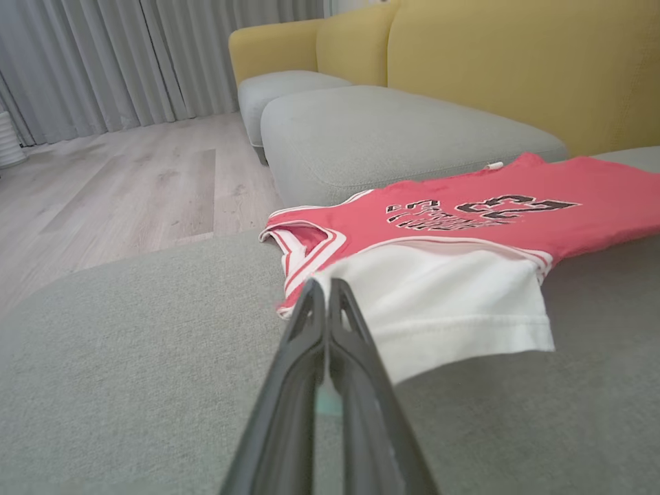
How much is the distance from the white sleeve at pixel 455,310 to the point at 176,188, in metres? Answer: 1.719 metres
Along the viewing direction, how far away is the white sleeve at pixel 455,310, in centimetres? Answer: 15.0 centimetres
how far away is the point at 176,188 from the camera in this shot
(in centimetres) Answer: 163.5 centimetres
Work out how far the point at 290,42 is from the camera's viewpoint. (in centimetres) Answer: 245.3 centimetres
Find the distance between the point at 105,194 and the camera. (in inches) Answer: 65.2 inches
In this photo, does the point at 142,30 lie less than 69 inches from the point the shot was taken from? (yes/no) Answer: No
